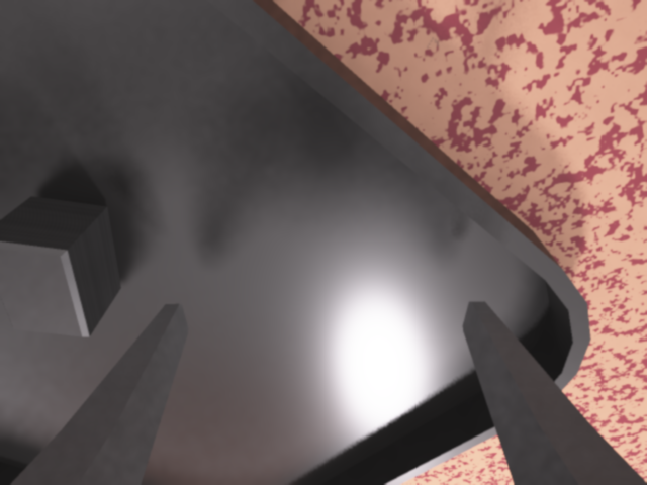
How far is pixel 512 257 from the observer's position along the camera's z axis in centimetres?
11.6

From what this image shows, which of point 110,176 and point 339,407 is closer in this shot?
point 110,176

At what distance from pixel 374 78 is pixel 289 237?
0.157 ft

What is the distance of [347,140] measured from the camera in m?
0.097

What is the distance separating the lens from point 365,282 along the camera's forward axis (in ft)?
0.402

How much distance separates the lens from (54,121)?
95 mm

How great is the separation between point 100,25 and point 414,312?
113 mm

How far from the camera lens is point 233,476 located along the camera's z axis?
0.637 ft

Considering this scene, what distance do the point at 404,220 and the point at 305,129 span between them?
37 millimetres

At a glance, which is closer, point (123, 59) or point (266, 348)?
point (123, 59)

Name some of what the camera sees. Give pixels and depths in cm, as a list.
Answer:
- tray [261,247]: 11.5 cm

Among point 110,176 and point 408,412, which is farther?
point 408,412

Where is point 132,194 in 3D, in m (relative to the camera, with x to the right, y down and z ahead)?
(-0.051, -0.013, 0.106)

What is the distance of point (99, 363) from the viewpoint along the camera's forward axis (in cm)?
14.6

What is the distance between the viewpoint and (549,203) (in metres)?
0.110

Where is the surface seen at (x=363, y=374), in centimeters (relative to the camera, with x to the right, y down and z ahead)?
(1.5, 4.9, 14.8)

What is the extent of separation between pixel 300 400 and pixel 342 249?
76 mm

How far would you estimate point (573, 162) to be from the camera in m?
0.103
